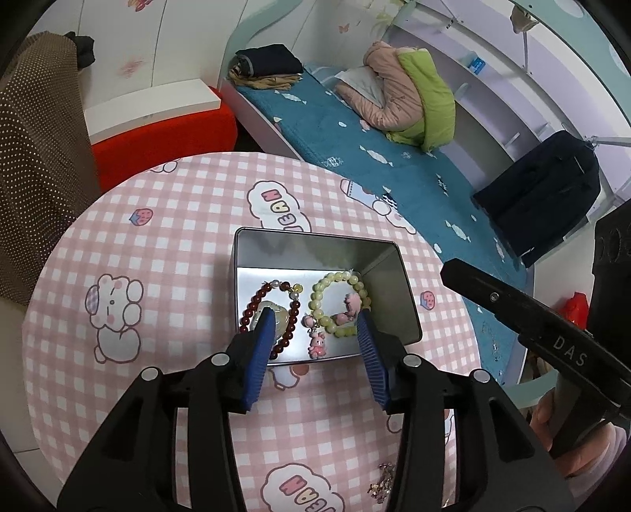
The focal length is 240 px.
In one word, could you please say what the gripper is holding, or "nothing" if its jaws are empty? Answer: Nothing
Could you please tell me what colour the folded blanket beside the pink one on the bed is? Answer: Lime green
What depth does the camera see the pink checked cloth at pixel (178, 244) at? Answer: 8.0 inches
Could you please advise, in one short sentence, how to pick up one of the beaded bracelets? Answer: Grip the beads gently and lift slowly so the string isn't strained or snagged.
